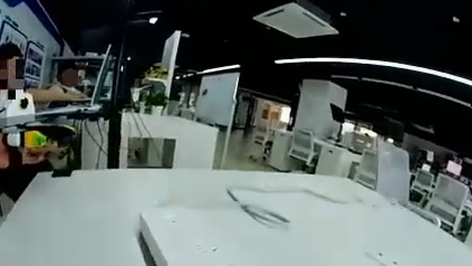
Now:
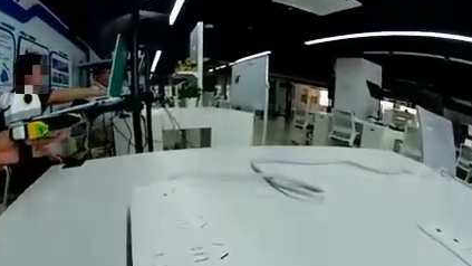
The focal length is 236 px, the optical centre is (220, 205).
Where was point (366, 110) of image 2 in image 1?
[326, 130]
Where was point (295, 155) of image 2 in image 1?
[263, 182]
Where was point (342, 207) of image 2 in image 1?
[303, 234]
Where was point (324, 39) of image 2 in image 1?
[294, 60]
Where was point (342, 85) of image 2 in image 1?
[305, 104]
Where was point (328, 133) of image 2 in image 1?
[287, 151]
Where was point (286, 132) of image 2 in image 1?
[243, 145]
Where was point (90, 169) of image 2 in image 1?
[81, 181]
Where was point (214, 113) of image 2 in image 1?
[181, 125]
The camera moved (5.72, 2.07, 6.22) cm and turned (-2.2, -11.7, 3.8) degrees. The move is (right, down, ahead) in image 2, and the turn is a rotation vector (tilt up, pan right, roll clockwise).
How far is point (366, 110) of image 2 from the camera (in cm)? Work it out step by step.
Same point in image 1: (326, 130)
Lens distortion: too large to triangulate
Estimated depth ≈ 485.0 cm
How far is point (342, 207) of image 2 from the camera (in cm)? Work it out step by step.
Same point in image 1: (303, 234)
Lens distortion: too large to triangulate
Estimated depth ≈ 29.6 cm
